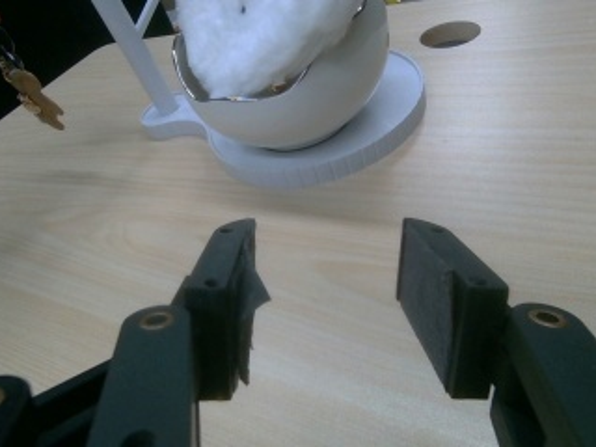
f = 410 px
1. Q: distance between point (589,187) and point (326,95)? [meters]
Straight line: 0.140 m.
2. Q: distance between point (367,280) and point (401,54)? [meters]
Straight line: 0.199 m.
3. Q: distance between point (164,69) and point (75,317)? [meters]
Straight line: 0.347 m.
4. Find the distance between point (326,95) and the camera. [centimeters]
Roughly 21.8 cm from the viewpoint.
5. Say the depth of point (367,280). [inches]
7.9 in or so.
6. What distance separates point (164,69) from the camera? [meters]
0.488 m, roughly.
